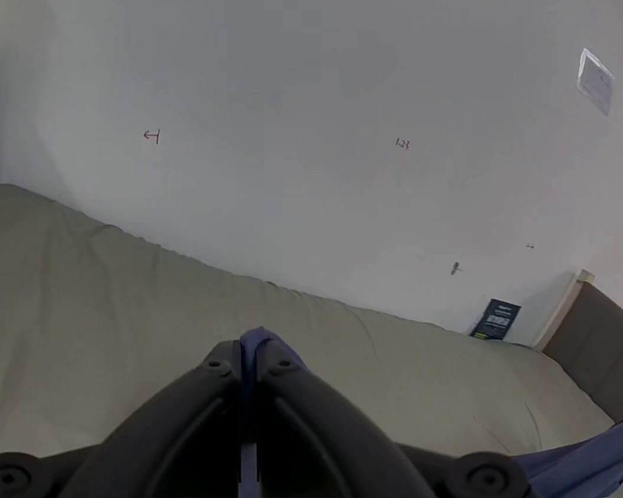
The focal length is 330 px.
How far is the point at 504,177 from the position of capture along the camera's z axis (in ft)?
3.03

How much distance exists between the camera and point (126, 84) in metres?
0.71

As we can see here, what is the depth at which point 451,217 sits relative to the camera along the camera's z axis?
0.95m

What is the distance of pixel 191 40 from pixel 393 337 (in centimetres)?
94.0

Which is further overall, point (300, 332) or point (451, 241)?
point (451, 241)

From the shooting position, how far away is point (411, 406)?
0.64 m

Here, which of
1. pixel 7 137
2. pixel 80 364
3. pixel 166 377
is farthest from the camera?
pixel 7 137

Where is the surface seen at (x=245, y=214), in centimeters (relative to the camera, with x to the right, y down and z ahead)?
(-17.7, -9.3, 88.5)

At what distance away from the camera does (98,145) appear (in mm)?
766

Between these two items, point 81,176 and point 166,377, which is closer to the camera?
point 166,377

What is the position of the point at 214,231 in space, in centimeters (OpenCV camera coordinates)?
(-26.7, -4.6, 89.6)

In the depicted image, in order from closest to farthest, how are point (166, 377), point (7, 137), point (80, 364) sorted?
point (80, 364), point (166, 377), point (7, 137)

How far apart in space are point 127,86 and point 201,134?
250mm

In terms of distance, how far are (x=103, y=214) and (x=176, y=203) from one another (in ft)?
0.79

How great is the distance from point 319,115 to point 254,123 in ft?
0.55

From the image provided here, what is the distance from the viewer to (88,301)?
51.8cm

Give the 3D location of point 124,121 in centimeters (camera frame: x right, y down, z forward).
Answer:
(-49.4, -33.7, 75.0)

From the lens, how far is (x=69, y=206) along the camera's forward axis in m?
0.82

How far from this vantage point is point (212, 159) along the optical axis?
818 millimetres

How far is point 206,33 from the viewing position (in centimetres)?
68.5

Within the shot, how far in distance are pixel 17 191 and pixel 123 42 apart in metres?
0.53

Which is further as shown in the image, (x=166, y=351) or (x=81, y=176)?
(x=81, y=176)

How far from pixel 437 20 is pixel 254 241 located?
2.617 ft
